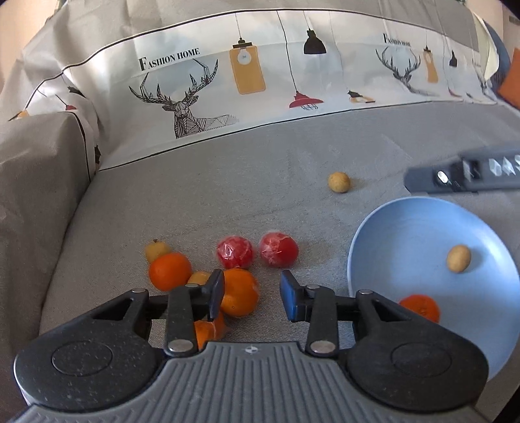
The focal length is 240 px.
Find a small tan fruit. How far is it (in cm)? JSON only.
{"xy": [458, 258], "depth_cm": 16.1}
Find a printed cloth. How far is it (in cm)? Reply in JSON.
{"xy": [260, 75], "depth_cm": 45.5}
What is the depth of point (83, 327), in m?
0.06
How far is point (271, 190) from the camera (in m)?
0.29
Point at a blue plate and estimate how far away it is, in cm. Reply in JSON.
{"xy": [406, 228], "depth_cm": 21.4}
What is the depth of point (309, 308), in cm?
9.7
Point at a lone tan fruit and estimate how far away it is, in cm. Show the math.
Pixel: (339, 182)
Endpoints: (339, 171), (339, 193)
Size in the image = 193 - 171 = 22 px
Real size: about 2.6 cm
Distance = focal length * real size / size in the image = 240 * 2.6 / 22 = 28.4 cm
